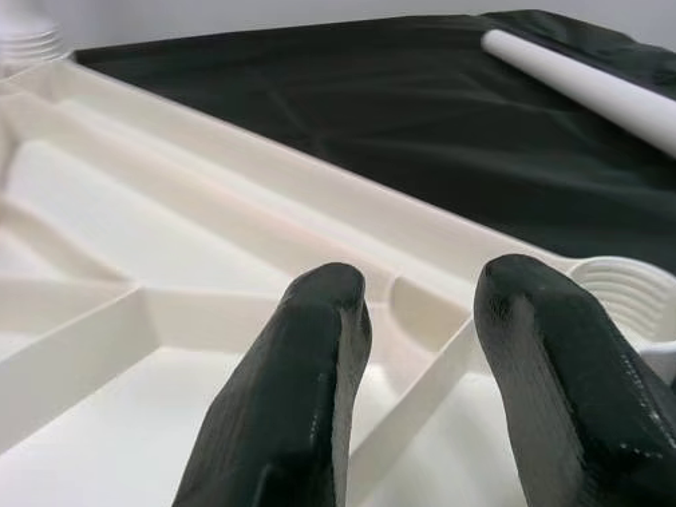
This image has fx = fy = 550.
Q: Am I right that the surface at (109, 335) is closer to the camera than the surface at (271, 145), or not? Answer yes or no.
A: yes
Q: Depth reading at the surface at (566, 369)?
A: about 6.2 centimetres
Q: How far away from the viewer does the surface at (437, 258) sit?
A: about 23.6 centimetres
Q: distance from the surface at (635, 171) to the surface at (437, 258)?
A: about 20.3 centimetres
